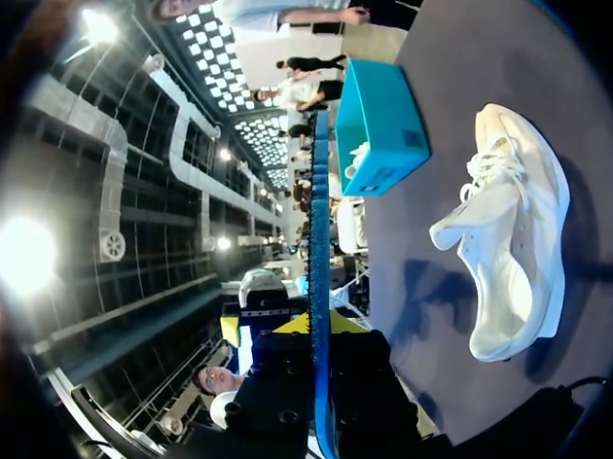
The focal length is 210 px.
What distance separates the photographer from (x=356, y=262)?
112.72 inches

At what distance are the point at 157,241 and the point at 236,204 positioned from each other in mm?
3814

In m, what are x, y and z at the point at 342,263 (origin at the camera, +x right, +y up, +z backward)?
(0.498, -0.460, -2.749)

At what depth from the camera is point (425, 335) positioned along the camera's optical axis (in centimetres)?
39.0

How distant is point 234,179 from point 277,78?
4.525 meters

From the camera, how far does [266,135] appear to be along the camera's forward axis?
744.3cm

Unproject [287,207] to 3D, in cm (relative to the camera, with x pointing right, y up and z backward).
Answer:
(-72.3, 83.1, -772.4)

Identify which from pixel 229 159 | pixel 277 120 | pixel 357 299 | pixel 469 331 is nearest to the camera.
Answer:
pixel 469 331

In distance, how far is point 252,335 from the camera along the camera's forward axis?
27.0cm

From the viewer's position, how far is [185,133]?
5198mm

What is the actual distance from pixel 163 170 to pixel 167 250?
231.3 centimetres

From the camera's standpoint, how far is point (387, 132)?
1.179 ft

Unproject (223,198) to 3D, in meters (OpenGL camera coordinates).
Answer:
(-3.276, 1.211, -7.528)

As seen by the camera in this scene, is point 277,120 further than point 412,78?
Yes

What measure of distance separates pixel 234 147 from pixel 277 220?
3629 mm

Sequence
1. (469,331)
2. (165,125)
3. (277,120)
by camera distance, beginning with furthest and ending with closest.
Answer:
(277,120) → (165,125) → (469,331)

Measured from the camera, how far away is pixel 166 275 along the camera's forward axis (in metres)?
4.946

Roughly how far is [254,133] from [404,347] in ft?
27.627

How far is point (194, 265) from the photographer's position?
6.182 m

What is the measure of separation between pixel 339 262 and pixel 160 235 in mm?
5043

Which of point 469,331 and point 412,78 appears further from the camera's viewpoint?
point 412,78

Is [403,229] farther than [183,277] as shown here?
No

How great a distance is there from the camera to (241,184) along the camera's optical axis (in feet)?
26.496
